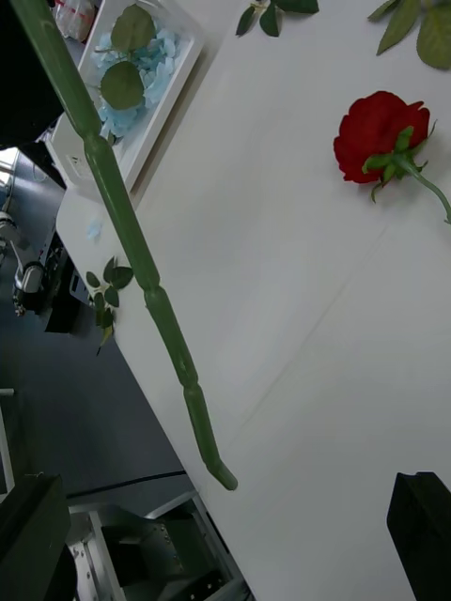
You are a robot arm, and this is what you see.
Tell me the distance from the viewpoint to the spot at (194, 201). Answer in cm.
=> Looks like 62.2 centimetres.
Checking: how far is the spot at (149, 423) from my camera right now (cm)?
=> Roughly 187.7 centimetres.
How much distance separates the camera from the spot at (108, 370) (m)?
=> It's 2.236 metres away.
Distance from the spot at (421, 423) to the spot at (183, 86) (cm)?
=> 68.2 centimetres
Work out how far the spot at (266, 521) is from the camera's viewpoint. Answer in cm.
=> 43.6 centimetres.
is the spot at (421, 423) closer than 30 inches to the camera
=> Yes
